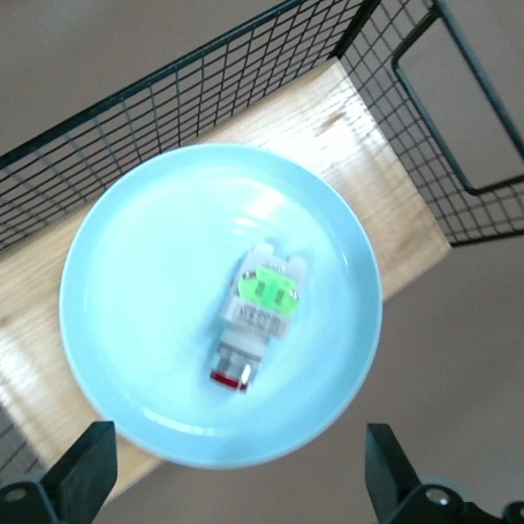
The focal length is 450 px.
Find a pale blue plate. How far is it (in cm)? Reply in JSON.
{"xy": [161, 244], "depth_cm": 26.5}
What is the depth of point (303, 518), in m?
0.445
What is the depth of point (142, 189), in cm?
25.4
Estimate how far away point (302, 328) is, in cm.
28.2
